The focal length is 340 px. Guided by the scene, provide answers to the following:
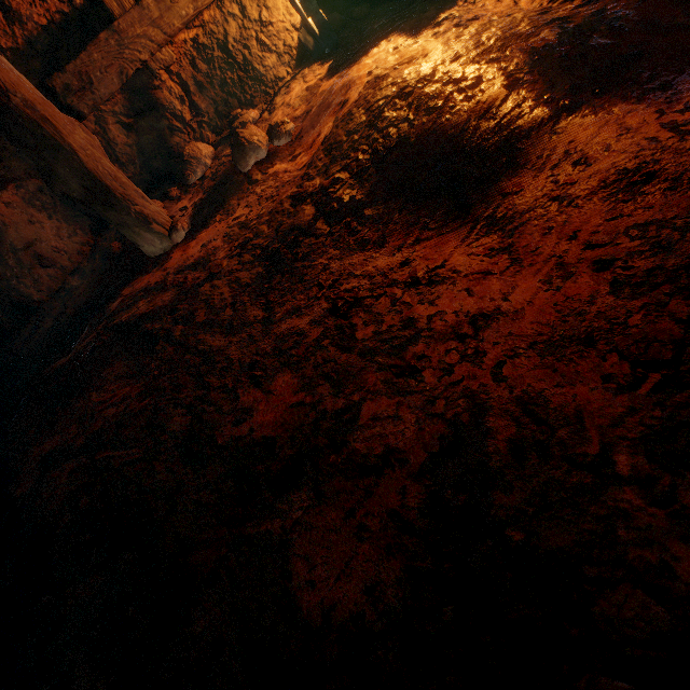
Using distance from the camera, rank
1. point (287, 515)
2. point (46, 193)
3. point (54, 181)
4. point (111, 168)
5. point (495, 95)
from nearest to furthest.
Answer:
1. point (287, 515)
2. point (495, 95)
3. point (54, 181)
4. point (111, 168)
5. point (46, 193)

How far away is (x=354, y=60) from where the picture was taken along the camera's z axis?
8.80 ft

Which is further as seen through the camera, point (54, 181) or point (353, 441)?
point (54, 181)

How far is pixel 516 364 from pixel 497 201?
2.74ft

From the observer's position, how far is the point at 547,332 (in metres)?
1.17

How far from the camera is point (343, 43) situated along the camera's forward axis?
321 centimetres

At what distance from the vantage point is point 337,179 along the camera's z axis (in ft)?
6.89

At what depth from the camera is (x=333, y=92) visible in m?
2.63

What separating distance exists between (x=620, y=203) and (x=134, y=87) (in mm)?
3768

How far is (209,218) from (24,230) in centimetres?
164

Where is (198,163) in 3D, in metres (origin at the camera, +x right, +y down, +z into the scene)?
(-1.34, -1.67, 3.17)

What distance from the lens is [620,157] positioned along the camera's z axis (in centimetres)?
131

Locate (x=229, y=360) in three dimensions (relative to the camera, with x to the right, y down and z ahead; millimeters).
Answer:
(-554, 75, 1650)

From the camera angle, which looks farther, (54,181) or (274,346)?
(54,181)

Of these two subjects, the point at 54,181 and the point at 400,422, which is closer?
the point at 400,422

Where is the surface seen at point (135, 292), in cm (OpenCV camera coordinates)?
(-149, -37, 245)

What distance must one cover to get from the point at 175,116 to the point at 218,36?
0.79 metres

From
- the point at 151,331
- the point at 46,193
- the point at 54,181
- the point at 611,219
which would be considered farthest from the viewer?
the point at 46,193

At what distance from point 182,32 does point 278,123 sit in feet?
4.21

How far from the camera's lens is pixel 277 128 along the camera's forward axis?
2.81m

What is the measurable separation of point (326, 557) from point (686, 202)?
1586 mm

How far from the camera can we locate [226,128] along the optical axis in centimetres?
345

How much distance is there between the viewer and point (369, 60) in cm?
248
